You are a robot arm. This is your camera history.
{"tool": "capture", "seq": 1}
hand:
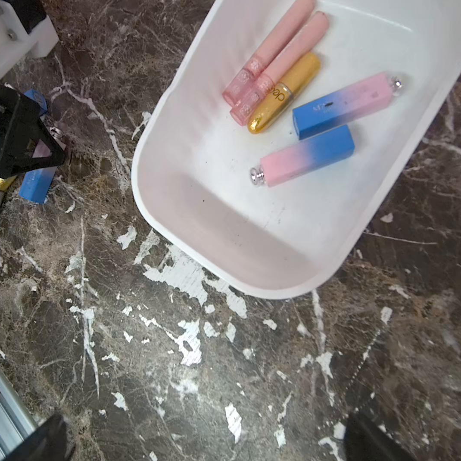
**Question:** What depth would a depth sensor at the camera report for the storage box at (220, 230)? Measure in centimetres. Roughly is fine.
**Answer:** 26 centimeters

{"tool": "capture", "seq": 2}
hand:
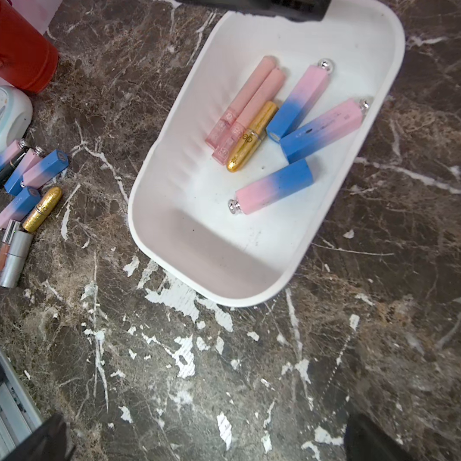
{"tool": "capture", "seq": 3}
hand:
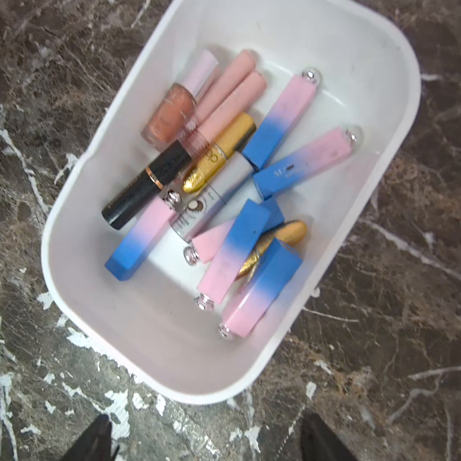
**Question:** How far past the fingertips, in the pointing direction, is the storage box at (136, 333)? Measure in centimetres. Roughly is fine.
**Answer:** 9 centimeters

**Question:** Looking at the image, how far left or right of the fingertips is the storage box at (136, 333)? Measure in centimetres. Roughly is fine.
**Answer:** 5 centimeters to the left

